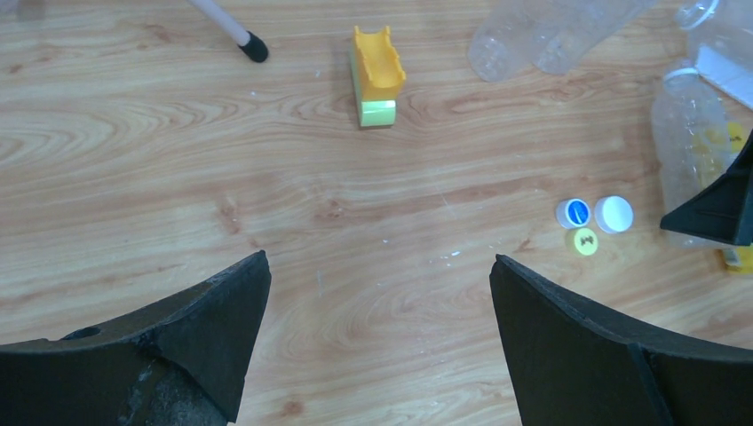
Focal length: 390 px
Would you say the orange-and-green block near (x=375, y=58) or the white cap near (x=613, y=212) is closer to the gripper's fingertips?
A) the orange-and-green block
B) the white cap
A
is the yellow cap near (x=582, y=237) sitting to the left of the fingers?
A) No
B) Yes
A
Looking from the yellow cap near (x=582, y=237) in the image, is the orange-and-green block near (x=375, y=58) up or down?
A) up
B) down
A
